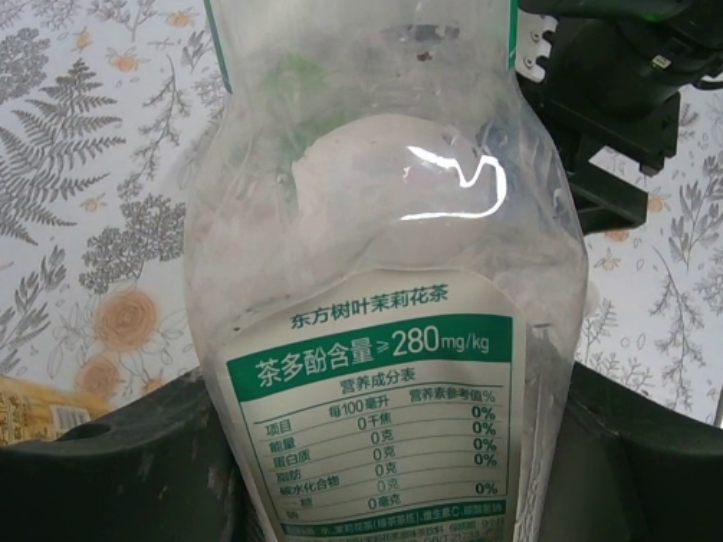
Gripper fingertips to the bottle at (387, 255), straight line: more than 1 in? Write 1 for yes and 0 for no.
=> 1
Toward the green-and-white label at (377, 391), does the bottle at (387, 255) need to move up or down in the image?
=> down
